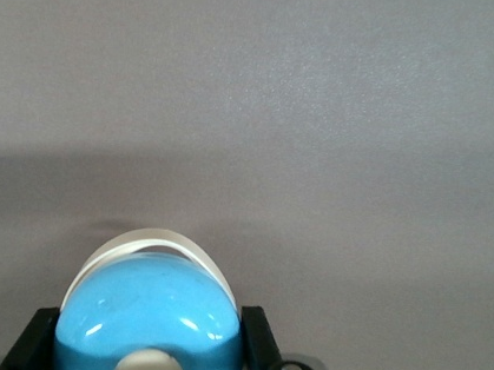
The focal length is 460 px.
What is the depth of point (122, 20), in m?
0.196
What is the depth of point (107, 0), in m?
0.196
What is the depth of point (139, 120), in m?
0.199
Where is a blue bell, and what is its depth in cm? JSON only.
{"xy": [149, 347], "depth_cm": 12.2}
